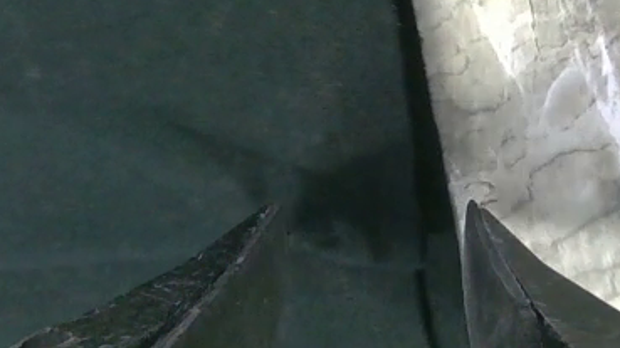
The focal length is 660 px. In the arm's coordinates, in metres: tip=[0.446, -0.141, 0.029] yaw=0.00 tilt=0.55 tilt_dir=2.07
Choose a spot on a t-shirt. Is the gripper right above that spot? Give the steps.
T-shirt: pixel (99, 44)
Going straight down, the gripper lands at: (381, 209)
Error right in the picture ≈ -0.069 m
Error up in the picture ≈ 0.036 m
Picture right, in the arm's axes = (cos(yaw), sin(yaw)) = (cos(0.00), sin(0.00)) = (1.000, 0.000)
Picture up, in the arm's axes = (-sin(yaw), cos(yaw)) = (0.000, 1.000)
Move = error right * picture right + error up * picture up = -0.069 * (1.000, 0.000) + 0.036 * (0.000, 1.000) = (-0.069, 0.036) m
Target = tip + move = (0.446, -0.141) + (-0.069, 0.036) = (0.377, -0.105) m
Length of the move = sqrt((-0.069)^2 + 0.036^2) = 0.078 m
Lined up (within 0.02 m)? 0.078 >= 0.02, so no
